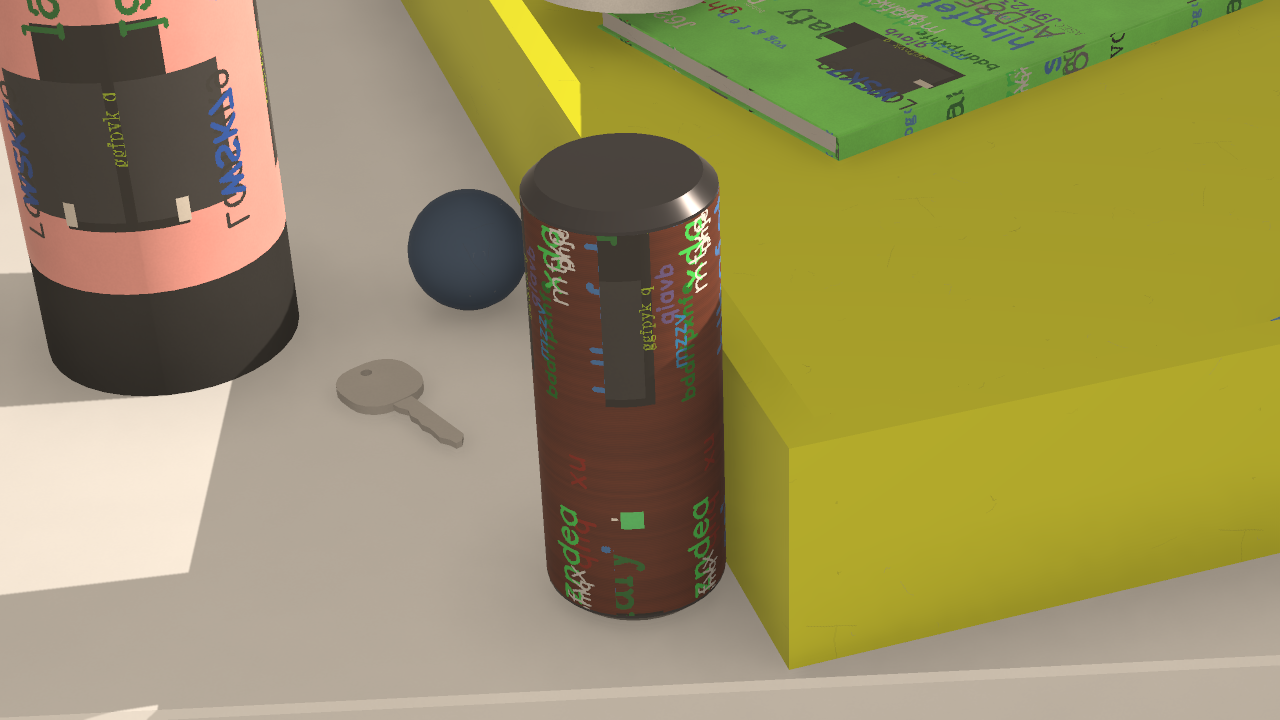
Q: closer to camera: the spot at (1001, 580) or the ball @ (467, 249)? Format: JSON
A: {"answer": "spot at (1001, 580)"}
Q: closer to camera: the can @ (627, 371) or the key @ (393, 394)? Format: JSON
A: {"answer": "can"}
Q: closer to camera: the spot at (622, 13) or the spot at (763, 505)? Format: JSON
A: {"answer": "spot at (763, 505)"}
